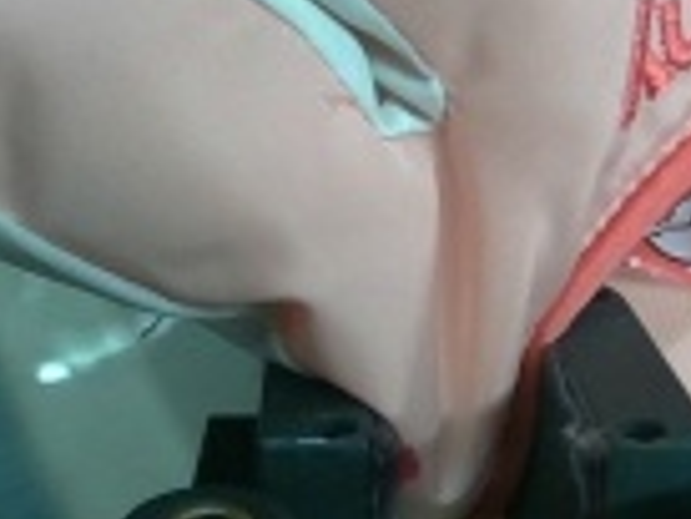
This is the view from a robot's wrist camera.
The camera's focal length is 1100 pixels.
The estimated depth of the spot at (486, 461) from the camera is 9.2 centimeters.
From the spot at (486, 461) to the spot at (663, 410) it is 1.9 centimeters.
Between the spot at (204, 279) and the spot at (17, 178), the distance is 1.6 centimeters.
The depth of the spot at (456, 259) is 8.7 centimeters.
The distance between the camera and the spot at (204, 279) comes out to 8.4 centimeters.
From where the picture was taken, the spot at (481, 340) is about 8.7 centimeters away.
